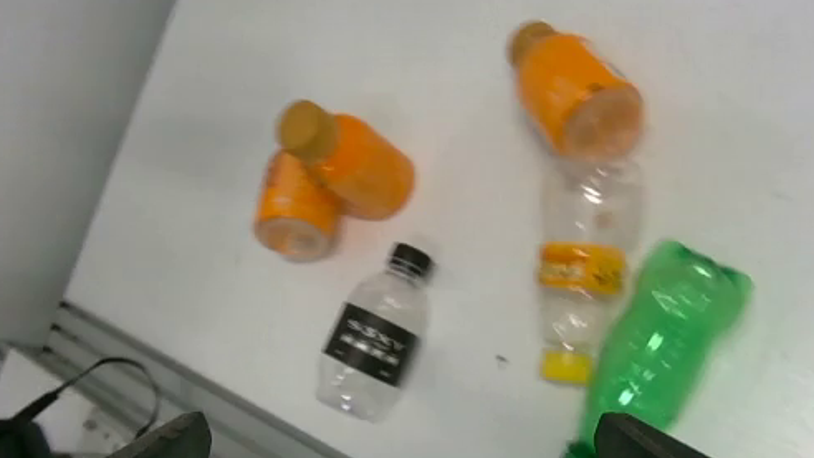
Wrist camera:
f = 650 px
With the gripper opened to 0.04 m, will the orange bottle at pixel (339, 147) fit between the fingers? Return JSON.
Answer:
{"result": false}
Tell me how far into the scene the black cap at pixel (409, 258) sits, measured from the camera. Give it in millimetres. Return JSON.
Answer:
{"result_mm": 487}
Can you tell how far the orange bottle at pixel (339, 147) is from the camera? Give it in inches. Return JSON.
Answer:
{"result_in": 18.5}
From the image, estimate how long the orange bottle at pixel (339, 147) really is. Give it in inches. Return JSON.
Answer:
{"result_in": 4.7}
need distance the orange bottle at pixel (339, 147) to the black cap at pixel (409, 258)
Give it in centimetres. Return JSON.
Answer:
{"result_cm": 9.5}
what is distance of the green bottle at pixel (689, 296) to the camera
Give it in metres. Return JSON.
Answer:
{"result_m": 0.355}
